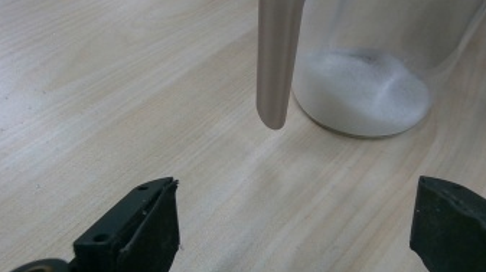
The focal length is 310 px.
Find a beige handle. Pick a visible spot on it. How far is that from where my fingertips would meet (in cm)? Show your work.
Where the fingertips would meet: pixel (297, 192), depth ≈ 11.4 cm
Beige handle: pixel (271, 16), depth ≈ 10.4 cm
Forward = object depth - fingertip depth = 10.4 - 11.4 = -1.0 cm
Right of the fingertips ≈ -0.9 cm
Down from the fingertips ≈ -5.9 cm
Distance = √(forward² + right² + down²) = √((-1.0)² + (-0.9)² + (-5.9)²) = 6.1 cm
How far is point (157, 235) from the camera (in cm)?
8.0
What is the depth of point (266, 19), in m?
0.106
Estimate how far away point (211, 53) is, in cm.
20.7
